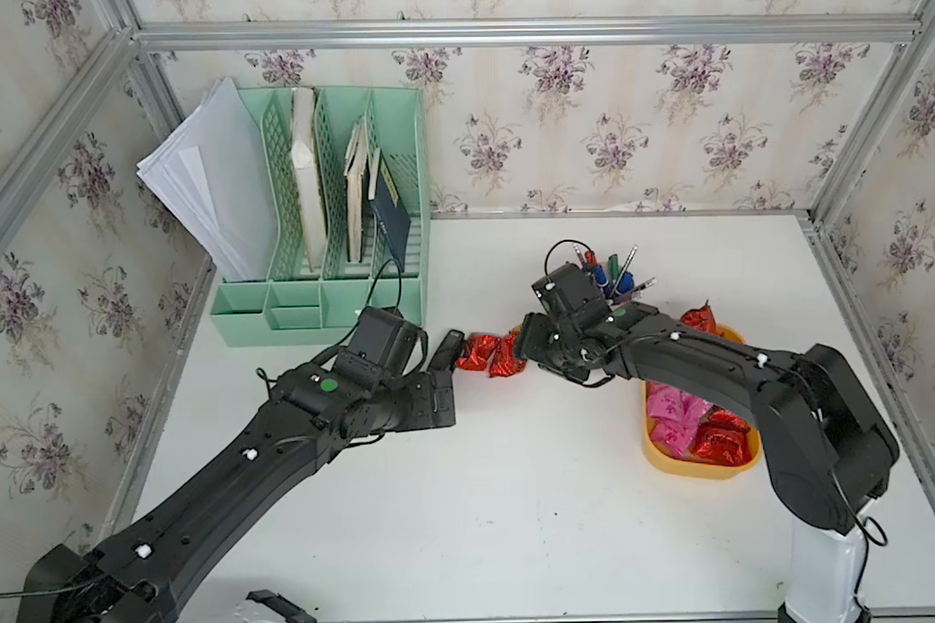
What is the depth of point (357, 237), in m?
1.107
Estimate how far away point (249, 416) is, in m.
0.537
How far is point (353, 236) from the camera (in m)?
1.108
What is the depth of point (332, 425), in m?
0.545
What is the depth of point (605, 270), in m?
1.009
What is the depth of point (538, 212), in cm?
127.9
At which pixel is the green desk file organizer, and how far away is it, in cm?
(346, 177), 99.9 cm
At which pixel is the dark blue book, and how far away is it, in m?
(388, 205), 1.127 m
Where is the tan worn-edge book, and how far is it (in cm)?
(354, 170), 100.4 cm
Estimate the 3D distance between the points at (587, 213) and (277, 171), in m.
0.597
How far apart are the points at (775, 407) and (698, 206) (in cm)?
83.0
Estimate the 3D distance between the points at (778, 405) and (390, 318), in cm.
35.9
